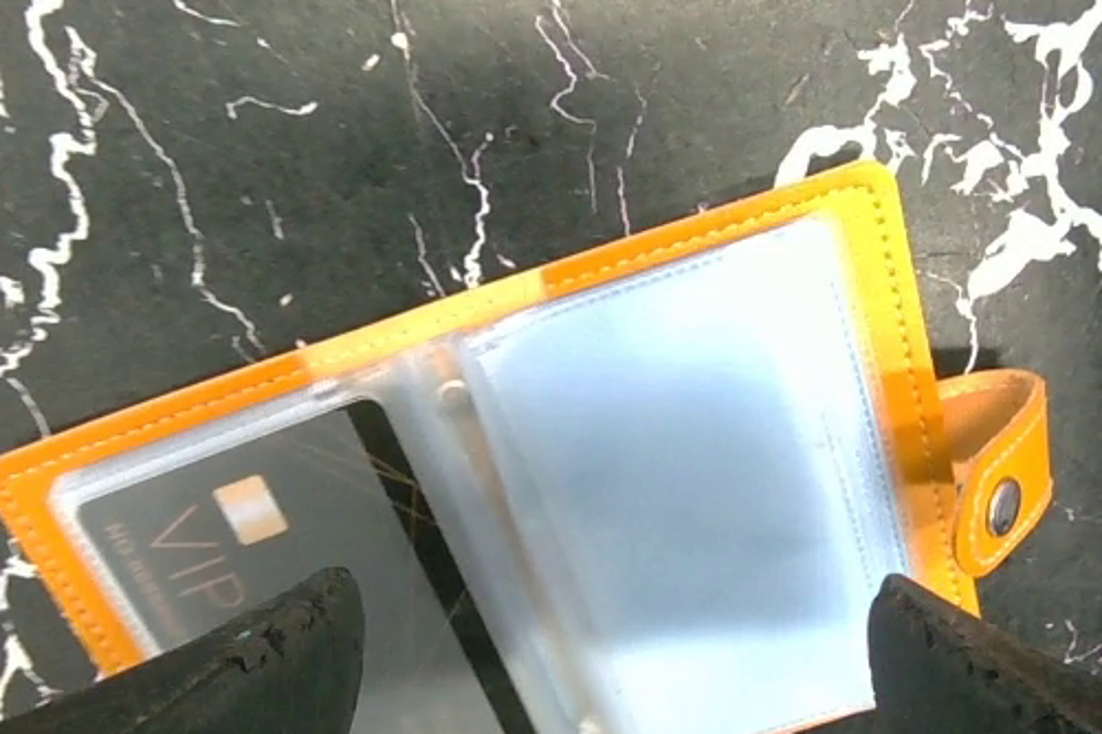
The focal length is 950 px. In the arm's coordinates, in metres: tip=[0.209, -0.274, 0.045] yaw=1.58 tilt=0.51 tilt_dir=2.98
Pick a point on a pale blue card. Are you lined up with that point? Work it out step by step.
Pale blue card: pixel (680, 462)
Where the gripper would land: (604, 546)
Gap right in the picture: about 0.013 m
Gap up in the picture: about 0.015 m
Picture right, in the arm's axes = (cos(yaw), sin(yaw)) = (cos(1.58), sin(1.58)) = (-0.009, 1.000)
Picture up, in the arm's axes = (-sin(yaw), cos(yaw)) = (-1.000, -0.009)
Move = gap right * picture right + gap up * picture up = 0.013 * (-0.009, 1.000) + 0.015 * (-1.000, -0.009) = (-0.015, 0.013) m
Target = tip + move = (0.209, -0.274) + (-0.015, 0.013) = (0.194, -0.261) m
Length of the move = sqrt((-0.015)^2 + 0.013^2) = 0.01985 m
Lined up (within 0.02 m)? 0.01985 < 0.02, so yes
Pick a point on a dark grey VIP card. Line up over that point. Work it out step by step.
Dark grey VIP card: pixel (223, 557)
Where the gripper would land: (604, 546)
Gap right in the picture: about -0.064 m
Gap up in the picture: about 0.001 m
Picture right, in the arm's axes = (cos(yaw), sin(yaw)) = (cos(1.58), sin(1.58)) = (-0.009, 1.000)
Picture up, in the arm's axes = (-sin(yaw), cos(yaw)) = (-1.000, -0.009)
Move = gap right * picture right + gap up * picture up = -0.064 * (-0.009, 1.000) + 0.001 * (-1.000, -0.009) = (0.000, -0.064) m
Target = tip + move = (0.209, -0.274) + (0.000, -0.064) = (0.209, -0.338) m
Length of the move = sqrt(0.000^2 + (-0.064)^2) = 0.064 m
Lined up before moving (within 0.02 m)? 0.064 >= 0.02, so no
